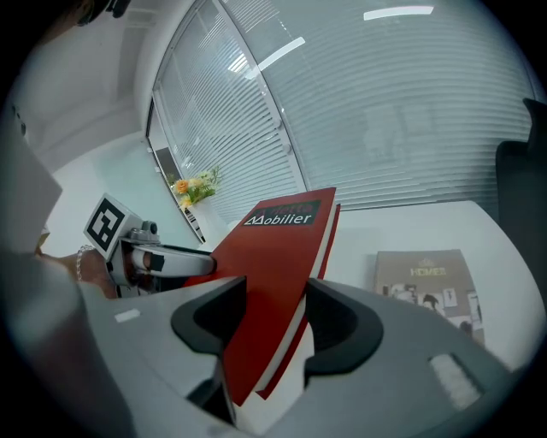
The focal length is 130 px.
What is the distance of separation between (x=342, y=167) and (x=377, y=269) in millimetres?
344

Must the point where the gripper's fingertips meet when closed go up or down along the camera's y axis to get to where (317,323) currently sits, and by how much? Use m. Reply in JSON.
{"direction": "down", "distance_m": 0.034}

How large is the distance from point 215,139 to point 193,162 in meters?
0.36

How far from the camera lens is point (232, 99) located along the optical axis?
17.84 inches

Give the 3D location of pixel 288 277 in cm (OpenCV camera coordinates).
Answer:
(1.3, 5.7, 11.1)

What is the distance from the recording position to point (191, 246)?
6.157 feet

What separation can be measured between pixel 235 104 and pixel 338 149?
48.2 centimetres

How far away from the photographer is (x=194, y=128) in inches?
26.32

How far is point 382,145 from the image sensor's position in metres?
0.29

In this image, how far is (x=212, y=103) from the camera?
0.51 m

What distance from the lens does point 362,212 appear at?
389 mm

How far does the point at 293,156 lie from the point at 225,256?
425mm

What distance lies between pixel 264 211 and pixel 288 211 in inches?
1.94

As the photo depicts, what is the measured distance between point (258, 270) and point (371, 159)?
45.3cm

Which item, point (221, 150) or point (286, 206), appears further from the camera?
point (221, 150)

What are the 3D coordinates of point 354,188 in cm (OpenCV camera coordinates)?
(28.5, -9.7, 41.3)

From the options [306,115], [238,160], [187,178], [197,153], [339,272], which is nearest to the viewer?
[339,272]

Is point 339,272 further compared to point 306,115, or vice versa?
point 306,115

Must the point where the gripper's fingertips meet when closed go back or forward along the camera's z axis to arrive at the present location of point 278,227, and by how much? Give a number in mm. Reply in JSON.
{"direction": "forward", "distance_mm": 50}

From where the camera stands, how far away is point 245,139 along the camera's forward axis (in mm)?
534

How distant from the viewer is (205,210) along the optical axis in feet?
1.19

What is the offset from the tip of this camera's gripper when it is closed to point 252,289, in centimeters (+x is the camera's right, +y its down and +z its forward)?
(-1.4, 1.8, 0.7)

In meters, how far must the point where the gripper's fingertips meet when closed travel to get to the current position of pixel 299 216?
0.08

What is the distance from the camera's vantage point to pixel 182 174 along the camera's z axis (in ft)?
3.41

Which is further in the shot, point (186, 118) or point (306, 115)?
point (186, 118)

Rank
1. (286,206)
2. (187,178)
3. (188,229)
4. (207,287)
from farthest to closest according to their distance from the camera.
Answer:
(188,229) → (187,178) → (286,206) → (207,287)

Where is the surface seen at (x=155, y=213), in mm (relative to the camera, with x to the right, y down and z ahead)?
(-1748, -34, 1513)
